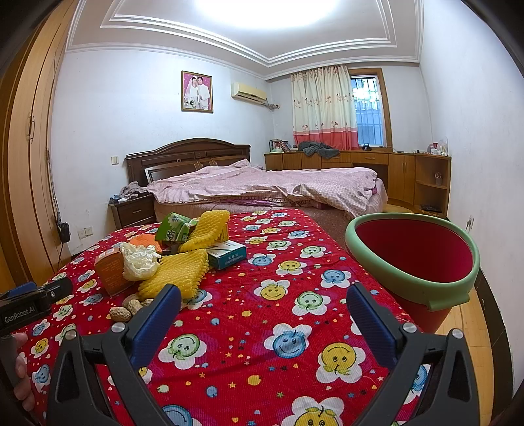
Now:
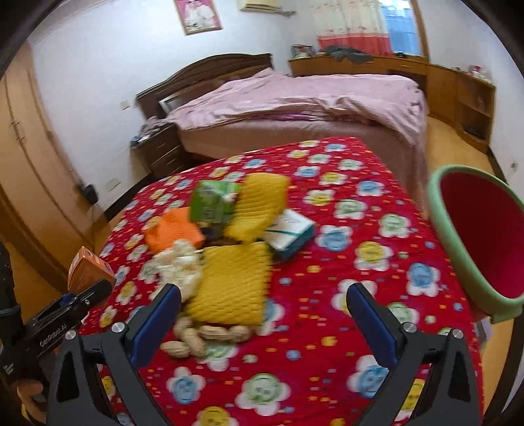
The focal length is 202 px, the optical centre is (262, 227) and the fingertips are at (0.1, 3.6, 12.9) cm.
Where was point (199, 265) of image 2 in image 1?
[156, 261]
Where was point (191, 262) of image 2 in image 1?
[150, 255]
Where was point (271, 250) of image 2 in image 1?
[210, 256]
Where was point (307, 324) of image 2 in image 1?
[230, 303]
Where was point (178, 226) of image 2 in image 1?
[146, 242]
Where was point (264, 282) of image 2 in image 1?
[201, 274]
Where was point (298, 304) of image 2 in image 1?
[225, 293]
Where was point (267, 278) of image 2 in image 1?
[203, 272]
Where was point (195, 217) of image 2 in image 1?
[160, 236]
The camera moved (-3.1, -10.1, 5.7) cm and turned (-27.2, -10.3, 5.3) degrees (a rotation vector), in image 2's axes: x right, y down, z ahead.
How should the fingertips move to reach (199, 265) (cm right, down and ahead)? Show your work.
Same point in image 1: (156, 261)
Lens distortion: large, but it has little effect on this depth
With the camera's turn undone = (156, 261) rotated by (27.2, 10.3, -5.3) degrees = (196, 172)
Parallax in y = 172 - 265 = -93 px
Pixels from centre = 172 - 227 = -55 px
Depth = (focal length * move down - pixels from centre * move ahead) / parallax = (202 * (-10.1) - (-55) * 5.7) / (-93) = (-2040.2 - (-313.5)) / (-93) = -1726.7 / (-93) = 18.6 cm
Right of the camera: about -6.1 cm
Down from the camera: about 3.7 cm
From the fingertips = (right, down, depth) - fingertips = (-6.1, 3.7, 18.6) - (0.1, 3.6, 12.9) = (-6.2, 0.1, 5.7) cm
Between the fingers? no
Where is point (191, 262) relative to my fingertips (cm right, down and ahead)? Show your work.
Same point in image 1: (150, 255)
Lens distortion: large, but it has little effect on this depth
With the camera's turn undone = (150, 255) rotated by (27.2, 10.3, -5.3) degrees = (189, 166)
Parallax in y = 166 - 262 = -96 px
Pixels from centre = 166 - 227 = -61 px
Depth = (focal length * move down - pixels from centre * move ahead) / parallax = (202 * (-10.1) - (-61) * 5.7) / (-96) = (-2040.2 - (-347.7)) / (-96) = -1692.5 / (-96) = 17.6 cm
Right of the camera: about -6.6 cm
Down from the camera: about 3.2 cm
From the fingertips = (right, down, depth) - fingertips = (-6.6, 3.2, 17.6) - (0.1, 3.6, 12.9) = (-6.7, -0.4, 4.7) cm
Between the fingers? no
